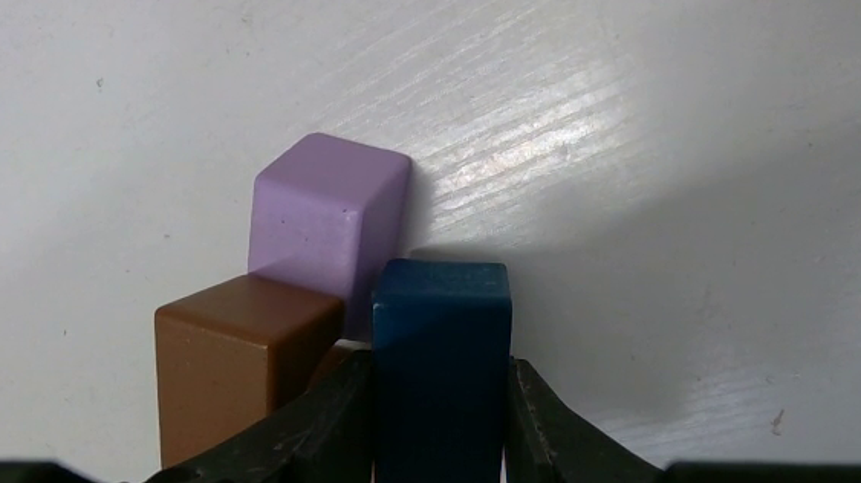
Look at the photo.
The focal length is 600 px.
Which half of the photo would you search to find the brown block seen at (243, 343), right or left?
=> Left
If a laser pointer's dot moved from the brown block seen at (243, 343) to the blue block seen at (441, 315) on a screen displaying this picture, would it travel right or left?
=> Right
